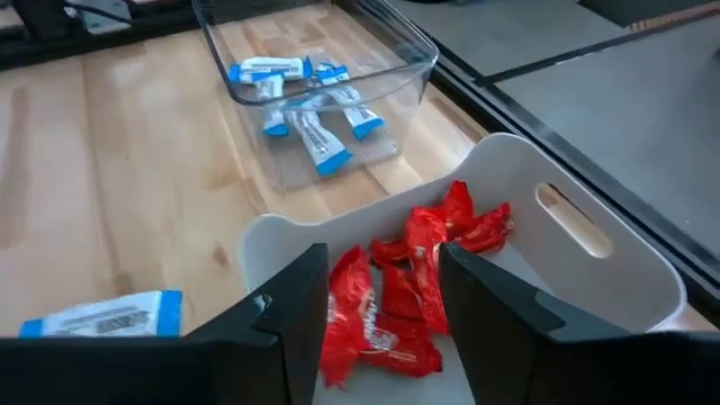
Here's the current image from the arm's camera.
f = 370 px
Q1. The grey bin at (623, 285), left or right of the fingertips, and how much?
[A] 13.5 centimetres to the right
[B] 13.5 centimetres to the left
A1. A

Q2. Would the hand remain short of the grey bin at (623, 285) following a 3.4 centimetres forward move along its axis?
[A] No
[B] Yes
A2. B

